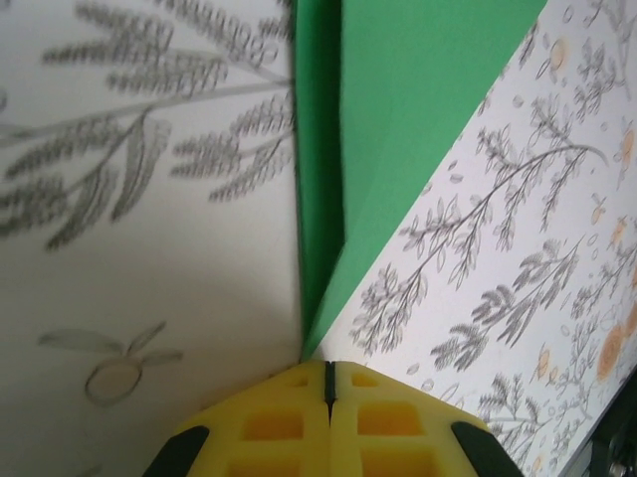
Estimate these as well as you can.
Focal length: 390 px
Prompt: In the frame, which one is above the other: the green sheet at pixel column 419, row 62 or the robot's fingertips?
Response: the green sheet at pixel column 419, row 62

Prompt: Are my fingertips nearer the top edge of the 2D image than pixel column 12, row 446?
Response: yes

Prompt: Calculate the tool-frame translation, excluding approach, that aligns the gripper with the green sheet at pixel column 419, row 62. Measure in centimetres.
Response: right 1.9 cm, up 7.0 cm

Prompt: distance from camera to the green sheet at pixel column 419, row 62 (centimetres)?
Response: approx. 8.3 cm

